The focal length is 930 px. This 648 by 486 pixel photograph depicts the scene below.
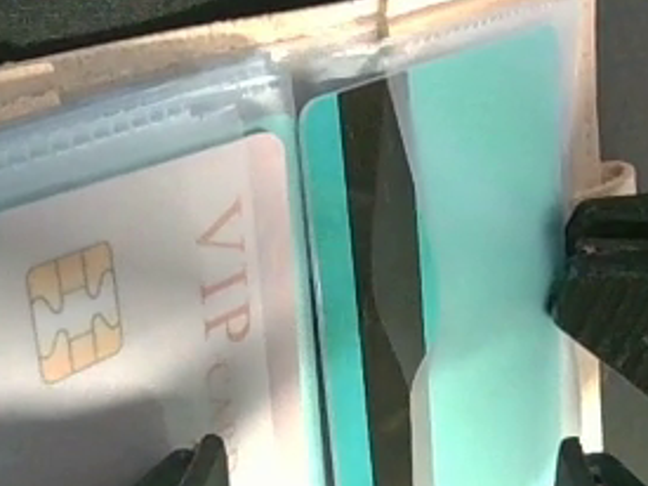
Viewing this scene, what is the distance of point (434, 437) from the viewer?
5.27 inches

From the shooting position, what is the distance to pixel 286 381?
10.8cm

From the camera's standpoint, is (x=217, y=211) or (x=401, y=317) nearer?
(x=217, y=211)

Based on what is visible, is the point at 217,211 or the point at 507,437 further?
the point at 507,437

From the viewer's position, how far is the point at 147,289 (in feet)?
0.296

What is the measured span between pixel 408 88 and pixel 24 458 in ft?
0.202

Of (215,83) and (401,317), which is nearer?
(215,83)

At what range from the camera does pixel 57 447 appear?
0.283 ft

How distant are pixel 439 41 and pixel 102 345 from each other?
2.35 inches

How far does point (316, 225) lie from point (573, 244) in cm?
6.0

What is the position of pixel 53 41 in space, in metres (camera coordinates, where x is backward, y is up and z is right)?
(-0.090, 0.020, -0.026)

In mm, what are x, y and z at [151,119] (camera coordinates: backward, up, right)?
(-89, 12, -16)

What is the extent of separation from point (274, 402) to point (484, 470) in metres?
0.052

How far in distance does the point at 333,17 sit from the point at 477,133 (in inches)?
1.19

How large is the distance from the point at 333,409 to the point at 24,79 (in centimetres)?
5.5

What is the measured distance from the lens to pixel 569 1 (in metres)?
0.142

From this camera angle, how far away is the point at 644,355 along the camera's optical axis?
0.144 meters

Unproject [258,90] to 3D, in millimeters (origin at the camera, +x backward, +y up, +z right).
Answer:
(-98, 16, -7)

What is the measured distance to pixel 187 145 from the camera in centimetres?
9.1

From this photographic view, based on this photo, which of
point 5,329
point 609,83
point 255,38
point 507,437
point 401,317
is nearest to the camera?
point 5,329

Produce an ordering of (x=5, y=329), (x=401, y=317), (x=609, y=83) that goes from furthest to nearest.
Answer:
(x=609, y=83), (x=401, y=317), (x=5, y=329)

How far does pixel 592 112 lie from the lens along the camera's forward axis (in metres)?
0.155

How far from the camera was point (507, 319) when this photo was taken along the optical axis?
0.143 m
